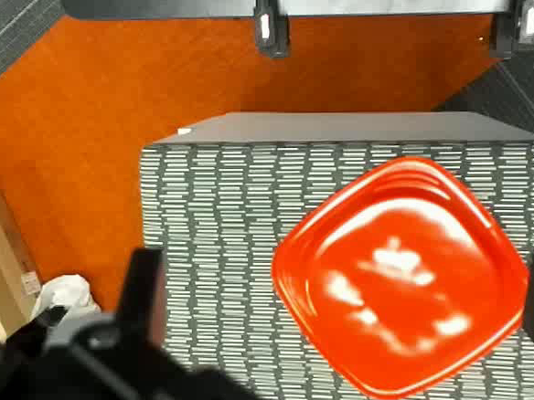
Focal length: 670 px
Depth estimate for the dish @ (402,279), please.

Its depth is about 77.8 cm.

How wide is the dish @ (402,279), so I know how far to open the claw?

That'd be about 25.9 cm.

